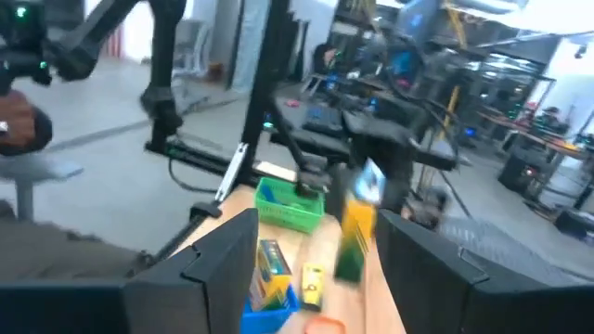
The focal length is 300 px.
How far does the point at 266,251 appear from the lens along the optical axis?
41.6 centimetres

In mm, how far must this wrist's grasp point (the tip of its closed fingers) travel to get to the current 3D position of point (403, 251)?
32

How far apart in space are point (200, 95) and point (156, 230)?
9.721 ft

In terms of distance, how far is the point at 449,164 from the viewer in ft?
3.625

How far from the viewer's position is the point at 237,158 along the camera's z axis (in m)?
0.729

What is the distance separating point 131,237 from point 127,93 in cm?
285.6

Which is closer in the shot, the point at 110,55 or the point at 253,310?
the point at 253,310

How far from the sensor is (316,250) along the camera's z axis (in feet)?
2.018

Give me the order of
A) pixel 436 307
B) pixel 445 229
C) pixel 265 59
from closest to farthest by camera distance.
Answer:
pixel 436 307 → pixel 445 229 → pixel 265 59

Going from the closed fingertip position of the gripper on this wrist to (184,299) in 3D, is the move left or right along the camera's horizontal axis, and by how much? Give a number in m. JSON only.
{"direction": "left", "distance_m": 0.029}

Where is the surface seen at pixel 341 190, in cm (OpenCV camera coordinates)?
(5.3, 2.5, 34.2)

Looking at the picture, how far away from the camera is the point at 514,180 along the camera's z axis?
414.0 cm

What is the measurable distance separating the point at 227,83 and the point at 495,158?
14.706 ft

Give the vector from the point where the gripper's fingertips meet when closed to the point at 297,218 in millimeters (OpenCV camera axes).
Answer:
(-4, 87, 530)

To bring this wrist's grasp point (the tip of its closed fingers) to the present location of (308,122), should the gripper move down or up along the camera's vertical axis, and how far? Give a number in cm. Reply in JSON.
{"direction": "up", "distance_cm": 20.4}

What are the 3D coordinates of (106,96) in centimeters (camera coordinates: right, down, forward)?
(-221.1, -85.7, 351.2)

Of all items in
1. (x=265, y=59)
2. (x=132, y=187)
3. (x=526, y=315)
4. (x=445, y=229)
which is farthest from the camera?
(x=132, y=187)

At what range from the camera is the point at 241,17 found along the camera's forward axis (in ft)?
14.731

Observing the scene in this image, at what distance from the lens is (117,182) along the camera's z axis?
2048 mm

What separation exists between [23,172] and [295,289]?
731mm

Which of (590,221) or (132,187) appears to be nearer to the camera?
(132,187)

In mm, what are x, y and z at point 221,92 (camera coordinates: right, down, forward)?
(-1168, -1226, 4816)

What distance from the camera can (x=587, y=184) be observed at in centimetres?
361.0

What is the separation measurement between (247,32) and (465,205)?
3.856m

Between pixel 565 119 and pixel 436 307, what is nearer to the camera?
pixel 436 307

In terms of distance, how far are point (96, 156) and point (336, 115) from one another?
75.88 inches

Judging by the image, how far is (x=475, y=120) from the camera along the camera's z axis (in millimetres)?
4866
